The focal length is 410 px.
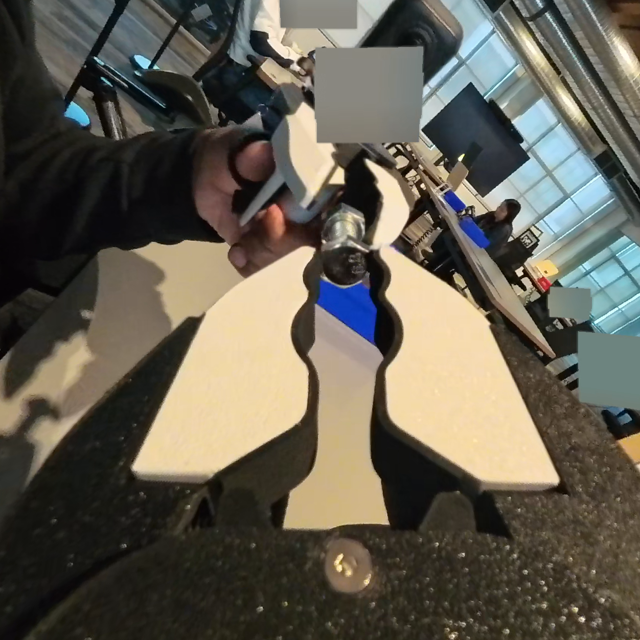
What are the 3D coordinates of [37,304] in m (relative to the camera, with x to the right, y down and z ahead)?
(-0.233, -0.016, 0.357)

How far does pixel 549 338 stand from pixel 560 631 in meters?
3.74

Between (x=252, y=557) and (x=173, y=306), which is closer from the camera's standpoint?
(x=252, y=557)

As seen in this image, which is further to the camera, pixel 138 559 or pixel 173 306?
pixel 173 306

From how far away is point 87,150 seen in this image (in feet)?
1.02

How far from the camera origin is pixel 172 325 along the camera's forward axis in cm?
43.7

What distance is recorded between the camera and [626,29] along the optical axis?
3.81 m

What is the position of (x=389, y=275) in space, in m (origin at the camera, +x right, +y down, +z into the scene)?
(0.018, -0.012, 0.106)

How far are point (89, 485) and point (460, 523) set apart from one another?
0.175ft

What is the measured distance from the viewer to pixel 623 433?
3860 mm

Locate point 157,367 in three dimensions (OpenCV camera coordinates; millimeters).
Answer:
(-31, 8, 83)

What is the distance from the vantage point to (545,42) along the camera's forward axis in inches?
174.99

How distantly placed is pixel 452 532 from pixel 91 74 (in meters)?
0.67

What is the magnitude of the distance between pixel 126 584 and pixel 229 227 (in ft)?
0.80

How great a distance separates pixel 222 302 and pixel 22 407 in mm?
278

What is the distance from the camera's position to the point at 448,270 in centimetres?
348.8

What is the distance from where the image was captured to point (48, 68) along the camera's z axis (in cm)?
190.8

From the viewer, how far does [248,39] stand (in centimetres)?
193.9

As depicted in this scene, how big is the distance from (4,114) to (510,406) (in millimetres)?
364

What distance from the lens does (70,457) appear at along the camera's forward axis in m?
0.07
